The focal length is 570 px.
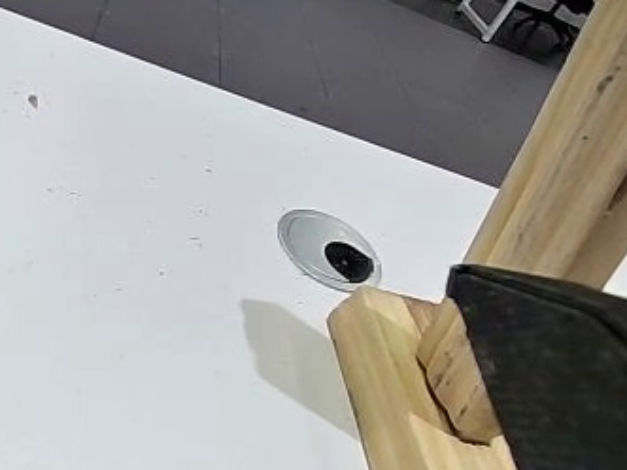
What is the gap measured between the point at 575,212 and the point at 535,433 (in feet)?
0.354

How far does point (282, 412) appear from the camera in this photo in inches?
8.31

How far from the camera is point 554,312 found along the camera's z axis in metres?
0.079

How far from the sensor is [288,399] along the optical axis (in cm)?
21.7

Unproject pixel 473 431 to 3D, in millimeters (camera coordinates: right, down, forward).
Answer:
(58, 73, 222)

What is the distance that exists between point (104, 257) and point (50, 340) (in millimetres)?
50

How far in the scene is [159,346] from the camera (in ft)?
0.677

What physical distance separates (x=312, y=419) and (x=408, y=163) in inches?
10.47

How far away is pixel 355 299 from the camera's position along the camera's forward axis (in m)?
0.262

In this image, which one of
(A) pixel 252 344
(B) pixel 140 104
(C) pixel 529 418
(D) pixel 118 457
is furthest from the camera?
(B) pixel 140 104

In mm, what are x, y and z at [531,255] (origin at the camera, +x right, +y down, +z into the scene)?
(63, 6, 184)

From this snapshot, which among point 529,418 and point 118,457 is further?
point 118,457

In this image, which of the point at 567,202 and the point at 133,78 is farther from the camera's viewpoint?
the point at 133,78

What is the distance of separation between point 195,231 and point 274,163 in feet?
0.320

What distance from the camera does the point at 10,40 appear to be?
0.317 meters

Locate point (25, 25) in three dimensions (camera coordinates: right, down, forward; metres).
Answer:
(-0.178, -0.131, 0.337)

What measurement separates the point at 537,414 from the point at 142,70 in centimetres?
34.0

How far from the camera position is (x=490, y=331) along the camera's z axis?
93 millimetres

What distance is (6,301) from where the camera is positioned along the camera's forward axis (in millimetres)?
188

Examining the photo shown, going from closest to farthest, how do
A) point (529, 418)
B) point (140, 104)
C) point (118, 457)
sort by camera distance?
1. point (529, 418)
2. point (118, 457)
3. point (140, 104)

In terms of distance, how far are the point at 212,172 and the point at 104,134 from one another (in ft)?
0.201

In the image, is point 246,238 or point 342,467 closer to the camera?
point 342,467

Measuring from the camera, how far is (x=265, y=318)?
0.808ft
